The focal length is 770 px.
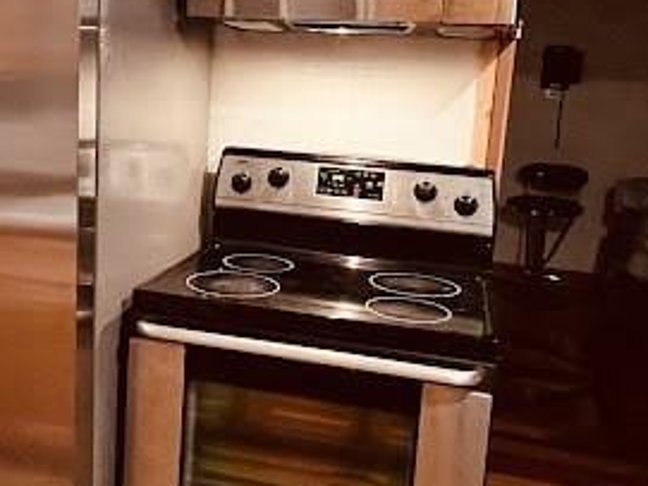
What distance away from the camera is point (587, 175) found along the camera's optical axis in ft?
20.4

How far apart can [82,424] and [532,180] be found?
5.14 meters

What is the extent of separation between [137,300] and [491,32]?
1.14 m

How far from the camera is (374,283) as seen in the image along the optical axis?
6.47ft

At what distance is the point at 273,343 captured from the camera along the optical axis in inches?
65.3

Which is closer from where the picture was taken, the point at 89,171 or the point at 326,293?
the point at 89,171

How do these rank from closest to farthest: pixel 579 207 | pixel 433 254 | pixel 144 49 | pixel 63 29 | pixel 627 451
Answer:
pixel 63 29
pixel 144 49
pixel 433 254
pixel 627 451
pixel 579 207

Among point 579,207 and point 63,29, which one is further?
point 579,207

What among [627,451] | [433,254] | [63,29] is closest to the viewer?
[63,29]

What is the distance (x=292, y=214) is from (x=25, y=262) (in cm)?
85

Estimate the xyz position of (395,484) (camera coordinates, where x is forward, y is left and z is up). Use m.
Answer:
(1.72, -0.14, -0.51)

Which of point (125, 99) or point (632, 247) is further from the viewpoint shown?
point (632, 247)

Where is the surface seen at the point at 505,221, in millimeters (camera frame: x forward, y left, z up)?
(6503, -1447, 196)

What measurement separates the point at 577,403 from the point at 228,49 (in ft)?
8.00

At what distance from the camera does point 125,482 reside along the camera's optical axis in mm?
1790

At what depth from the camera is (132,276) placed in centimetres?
177

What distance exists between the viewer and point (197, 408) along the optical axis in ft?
5.78

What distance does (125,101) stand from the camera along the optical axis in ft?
5.34

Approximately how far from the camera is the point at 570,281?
20.7 feet

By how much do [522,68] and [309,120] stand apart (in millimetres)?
4564

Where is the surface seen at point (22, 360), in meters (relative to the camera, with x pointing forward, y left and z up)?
(1.55, 0.63, -0.24)

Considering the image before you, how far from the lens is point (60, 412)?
5.14 ft

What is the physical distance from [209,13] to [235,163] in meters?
0.48
